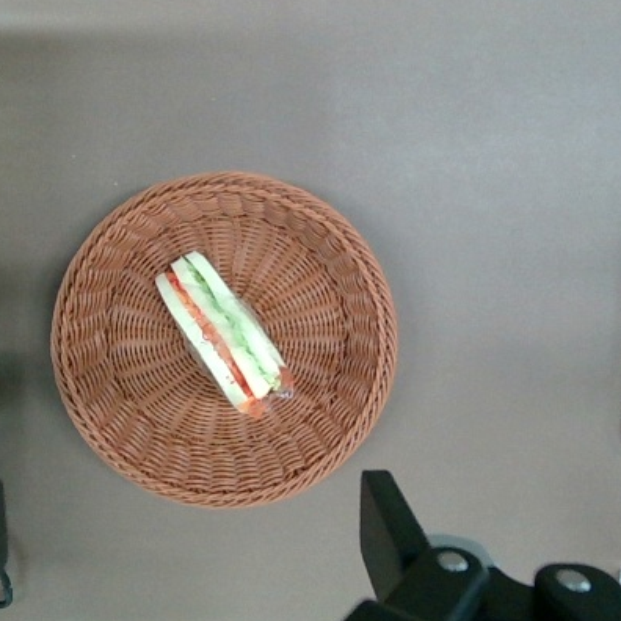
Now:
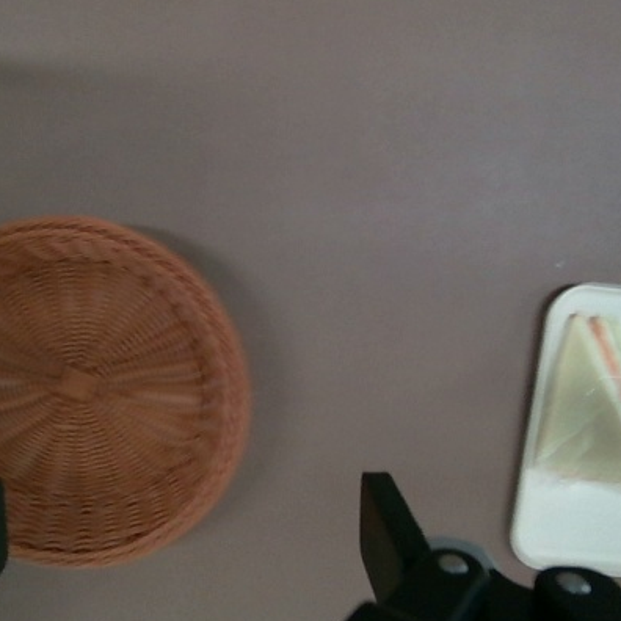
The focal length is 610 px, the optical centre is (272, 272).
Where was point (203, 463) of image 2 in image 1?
[353, 395]
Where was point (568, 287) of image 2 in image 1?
out of view
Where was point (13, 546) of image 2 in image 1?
[185, 492]
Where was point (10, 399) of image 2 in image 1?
[159, 357]
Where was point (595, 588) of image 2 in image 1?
on the gripper
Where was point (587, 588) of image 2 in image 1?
on the gripper
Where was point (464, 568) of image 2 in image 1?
on the gripper
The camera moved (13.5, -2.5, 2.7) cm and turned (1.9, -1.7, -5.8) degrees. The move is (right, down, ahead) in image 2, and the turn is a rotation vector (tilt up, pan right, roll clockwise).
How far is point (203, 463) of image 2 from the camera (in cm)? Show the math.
Same point in image 1: (353, 395)
Lens distortion: small
With the camera's turn undone = (353, 395) rotated by (-1.9, 1.7, 5.8) degrees = (358, 425)
Disparity in x = 358 − 203 = 155 px
Pixels from centre = 358 − 272 = 86 px
Depth = (focal length × move right − pixels from centre × move ahead) ÷ disparity = (610 × 13.5 − 86 × 2.7) ÷ 155 = (8235 − 232.2) ÷ 155 = 8002.8 ÷ 155 = 51.6 cm
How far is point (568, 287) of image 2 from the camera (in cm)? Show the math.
Same point in image 1: out of view, so can't triangulate
Estimated depth ≈ 53.4 cm
